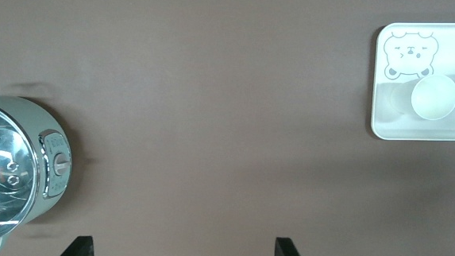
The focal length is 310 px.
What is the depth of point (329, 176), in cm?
62.0
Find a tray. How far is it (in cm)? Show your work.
Location: (391, 122)
Opposite edges: (412, 23), (412, 140)
Size in the image = 140 − 23 = 117 px
Real size ≈ 22.3 cm
Distance = focal length × real size / size in the image = 310 × 22.3 / 117 = 59.1 cm
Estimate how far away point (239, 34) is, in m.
0.595
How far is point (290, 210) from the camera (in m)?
0.630
